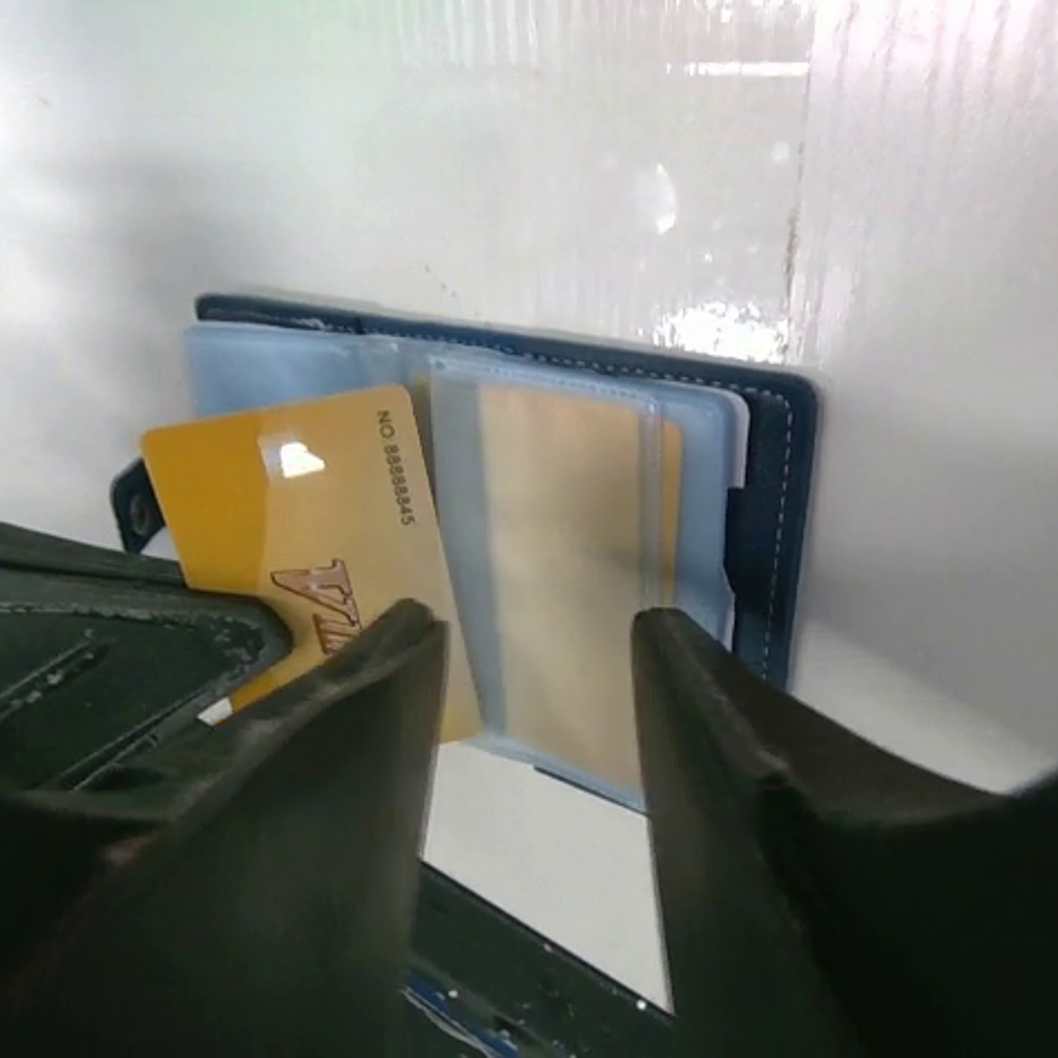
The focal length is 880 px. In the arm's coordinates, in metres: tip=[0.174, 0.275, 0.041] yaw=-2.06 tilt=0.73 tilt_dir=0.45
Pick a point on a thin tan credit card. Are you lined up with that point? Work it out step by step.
Thin tan credit card: at (295, 505)
Going straight down, the gripper lands at: (615, 564)
Gap right in the image ≈ -0.063 m
Gap up in the image ≈ 0.003 m
Image right, in the arm's axes = (cos(yaw), sin(yaw)) = (cos(-2.06), sin(-2.06)) = (-0.470, -0.883)
Image up, in the arm's axes = (-sin(yaw), cos(yaw)) = (0.883, -0.470)
Move = gap right × image right + gap up × image up = -0.063 × (-0.470, -0.883) + 0.003 × (0.883, -0.470) = (0.032, 0.054) m
Target = tip + move = (0.174, 0.275) + (0.032, 0.054) = (0.206, 0.329) m
Distance to move = √(0.032² + 0.054²) = 0.063 m
Lined up (within 0.02 m)? 0.063 ≥ 0.02, so no
